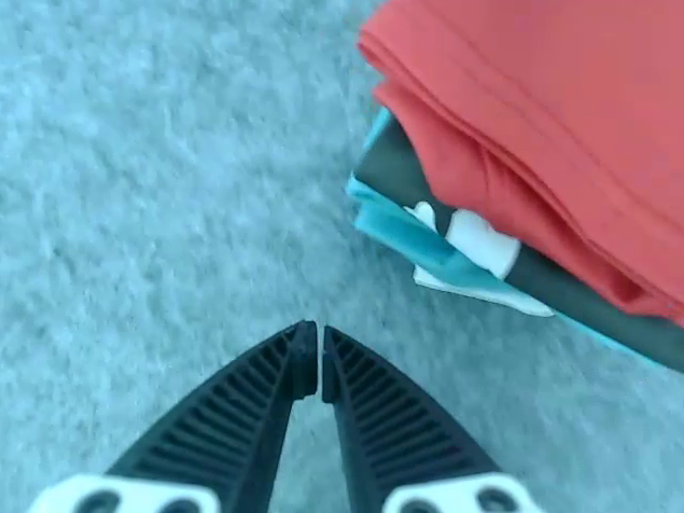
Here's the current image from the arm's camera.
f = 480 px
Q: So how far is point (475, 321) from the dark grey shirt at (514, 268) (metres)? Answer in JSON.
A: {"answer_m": 0.062}
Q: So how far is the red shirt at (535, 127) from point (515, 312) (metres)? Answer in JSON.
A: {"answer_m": 0.096}
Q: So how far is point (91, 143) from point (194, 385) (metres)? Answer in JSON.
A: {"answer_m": 0.110}
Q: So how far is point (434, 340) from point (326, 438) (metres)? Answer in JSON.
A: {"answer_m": 0.060}
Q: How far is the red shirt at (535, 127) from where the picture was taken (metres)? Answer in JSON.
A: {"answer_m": 0.128}
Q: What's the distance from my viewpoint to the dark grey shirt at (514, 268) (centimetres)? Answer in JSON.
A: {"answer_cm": 14.6}
